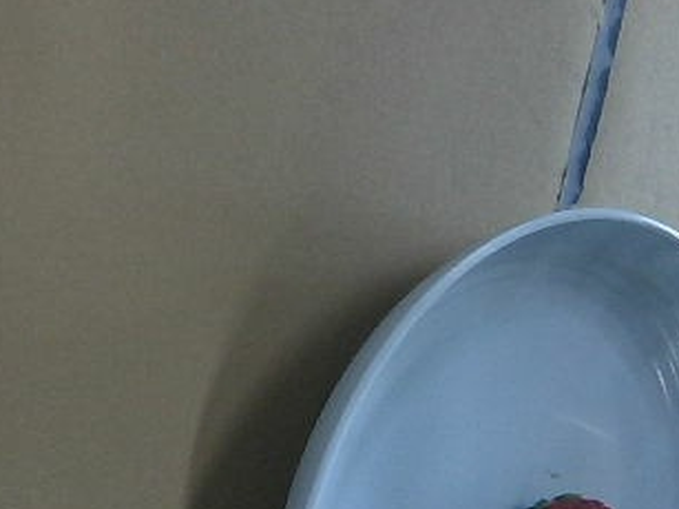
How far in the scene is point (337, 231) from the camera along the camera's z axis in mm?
263

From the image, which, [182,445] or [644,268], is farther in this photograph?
[644,268]

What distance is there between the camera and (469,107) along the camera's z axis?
0.289 meters

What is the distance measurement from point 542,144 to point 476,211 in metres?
0.032

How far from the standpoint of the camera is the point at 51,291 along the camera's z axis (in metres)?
0.215

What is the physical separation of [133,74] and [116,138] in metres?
0.015

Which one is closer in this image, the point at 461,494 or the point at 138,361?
the point at 138,361

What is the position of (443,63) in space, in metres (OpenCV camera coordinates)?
(0.028, -0.052, 0.282)

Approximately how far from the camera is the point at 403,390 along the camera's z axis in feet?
0.906

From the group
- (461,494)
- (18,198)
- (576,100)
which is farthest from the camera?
(576,100)

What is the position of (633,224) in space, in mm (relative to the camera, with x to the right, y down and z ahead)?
(79, -8, 295)

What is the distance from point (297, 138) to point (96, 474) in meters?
0.093

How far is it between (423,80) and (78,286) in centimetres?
11.2

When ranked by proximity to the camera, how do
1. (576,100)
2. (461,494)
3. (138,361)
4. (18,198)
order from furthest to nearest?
(576,100), (461,494), (138,361), (18,198)

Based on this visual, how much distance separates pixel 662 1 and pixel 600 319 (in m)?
0.104

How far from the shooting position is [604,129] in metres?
0.326

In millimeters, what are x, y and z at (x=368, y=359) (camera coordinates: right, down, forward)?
(6, 24, 242)

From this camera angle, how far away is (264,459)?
25.5 centimetres

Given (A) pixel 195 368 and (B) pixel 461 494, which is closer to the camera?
(A) pixel 195 368

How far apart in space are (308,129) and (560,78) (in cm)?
9.4

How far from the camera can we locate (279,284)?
25.4 centimetres

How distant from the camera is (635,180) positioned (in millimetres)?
338

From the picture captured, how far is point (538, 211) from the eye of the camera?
31.1 centimetres
